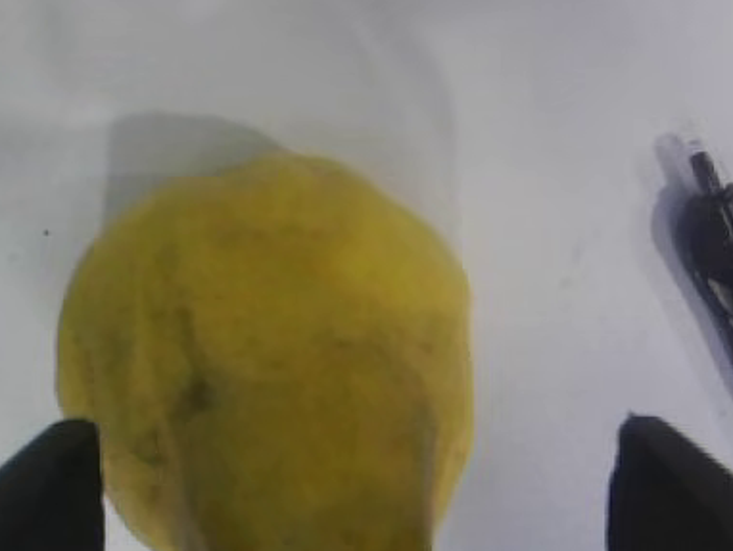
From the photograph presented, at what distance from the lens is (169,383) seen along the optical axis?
0.126 metres

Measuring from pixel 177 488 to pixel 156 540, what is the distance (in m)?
0.018

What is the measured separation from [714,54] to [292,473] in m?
0.129

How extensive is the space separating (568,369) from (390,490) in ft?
0.300

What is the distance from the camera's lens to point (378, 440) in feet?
0.393

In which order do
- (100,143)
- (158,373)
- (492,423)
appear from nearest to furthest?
1. (158,373)
2. (100,143)
3. (492,423)

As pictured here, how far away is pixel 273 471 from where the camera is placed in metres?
0.115

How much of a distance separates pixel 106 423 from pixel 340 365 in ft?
0.120

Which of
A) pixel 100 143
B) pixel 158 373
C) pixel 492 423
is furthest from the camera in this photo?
pixel 492 423

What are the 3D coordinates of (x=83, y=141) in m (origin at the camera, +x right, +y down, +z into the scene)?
(-0.053, -0.025, 0.175)

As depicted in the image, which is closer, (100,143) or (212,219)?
(212,219)

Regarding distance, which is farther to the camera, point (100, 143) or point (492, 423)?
point (492, 423)

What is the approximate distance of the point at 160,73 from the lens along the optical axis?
0.572 feet

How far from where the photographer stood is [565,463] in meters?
0.203

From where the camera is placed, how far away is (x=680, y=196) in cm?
19.5

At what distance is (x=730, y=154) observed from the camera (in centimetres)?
19.5

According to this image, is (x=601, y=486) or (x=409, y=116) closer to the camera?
(x=409, y=116)

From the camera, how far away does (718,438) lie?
20.8cm

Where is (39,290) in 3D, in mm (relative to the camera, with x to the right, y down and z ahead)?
(-62, 3, 179)

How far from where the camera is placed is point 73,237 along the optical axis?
0.583 feet

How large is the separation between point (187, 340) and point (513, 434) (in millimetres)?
95

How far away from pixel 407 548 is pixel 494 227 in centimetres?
8.9

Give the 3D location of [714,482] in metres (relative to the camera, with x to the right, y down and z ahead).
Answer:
(0.036, 0.021, 0.101)
